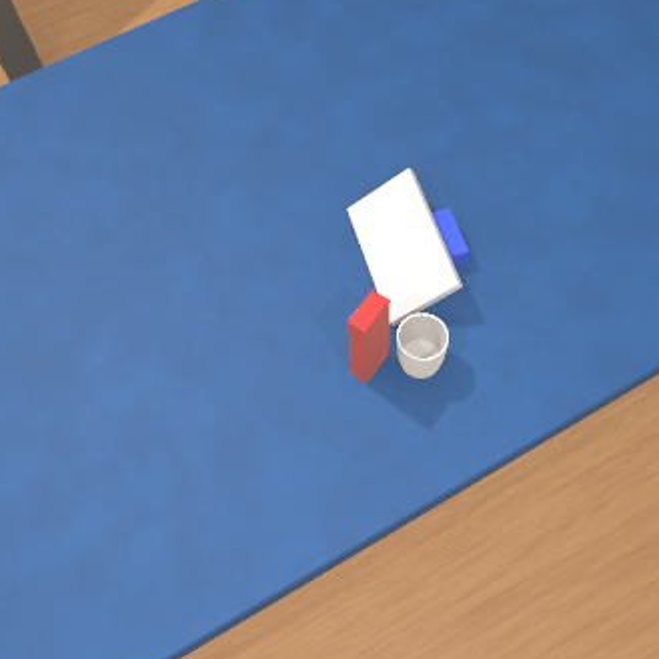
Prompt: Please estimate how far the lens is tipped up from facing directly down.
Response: Around 26°.

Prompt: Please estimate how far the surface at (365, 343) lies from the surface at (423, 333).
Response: Around 10.5 centimeters.

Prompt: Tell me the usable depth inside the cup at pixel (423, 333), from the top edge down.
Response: Around 4.7 centimeters.

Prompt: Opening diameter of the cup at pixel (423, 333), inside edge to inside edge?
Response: Around 4.4 centimeters.

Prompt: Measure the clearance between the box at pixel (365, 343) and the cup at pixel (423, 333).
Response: Around 0.7 centimeters.

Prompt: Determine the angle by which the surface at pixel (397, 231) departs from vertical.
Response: Around 57°.

